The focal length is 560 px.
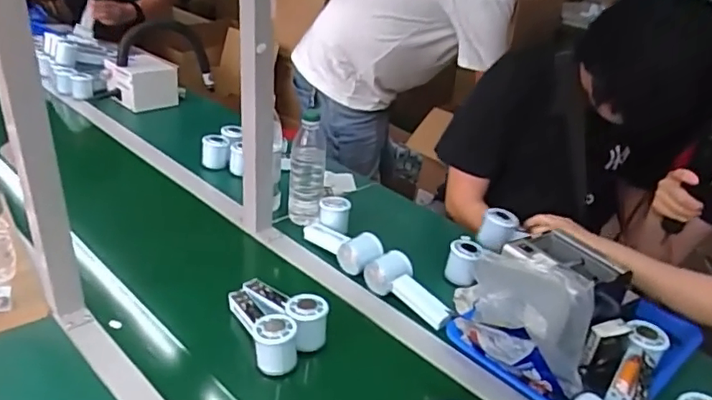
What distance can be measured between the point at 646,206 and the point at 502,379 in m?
0.455

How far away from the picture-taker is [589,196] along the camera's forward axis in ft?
3.692

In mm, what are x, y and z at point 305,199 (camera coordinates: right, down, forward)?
(-93, -1, 1041)

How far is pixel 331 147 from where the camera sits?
160.9cm

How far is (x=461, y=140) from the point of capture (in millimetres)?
1201

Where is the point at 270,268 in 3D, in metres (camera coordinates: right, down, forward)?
(-0.167, 0.135, 1.110)

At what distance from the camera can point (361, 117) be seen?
1601mm

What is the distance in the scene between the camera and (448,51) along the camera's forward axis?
165.0 cm

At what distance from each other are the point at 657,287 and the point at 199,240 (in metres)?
0.846

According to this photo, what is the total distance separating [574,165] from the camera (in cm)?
110.9

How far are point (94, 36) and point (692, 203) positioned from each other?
5.887 ft

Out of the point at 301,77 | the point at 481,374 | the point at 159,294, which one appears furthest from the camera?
the point at 301,77

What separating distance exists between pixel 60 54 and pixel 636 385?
155.3cm

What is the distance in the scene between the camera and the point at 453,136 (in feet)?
3.942

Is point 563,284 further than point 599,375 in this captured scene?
No

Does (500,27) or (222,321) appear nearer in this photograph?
(222,321)

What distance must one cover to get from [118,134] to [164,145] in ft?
0.390

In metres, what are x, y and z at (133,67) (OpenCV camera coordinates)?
(-0.562, -0.335, 1.428)

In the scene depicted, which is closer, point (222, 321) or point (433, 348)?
point (433, 348)

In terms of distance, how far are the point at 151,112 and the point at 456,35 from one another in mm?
859

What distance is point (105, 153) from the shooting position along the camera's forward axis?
1.357 m

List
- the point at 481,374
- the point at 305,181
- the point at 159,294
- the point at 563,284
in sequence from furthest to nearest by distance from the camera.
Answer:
the point at 159,294 > the point at 305,181 > the point at 481,374 > the point at 563,284

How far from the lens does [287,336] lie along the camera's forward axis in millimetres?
716
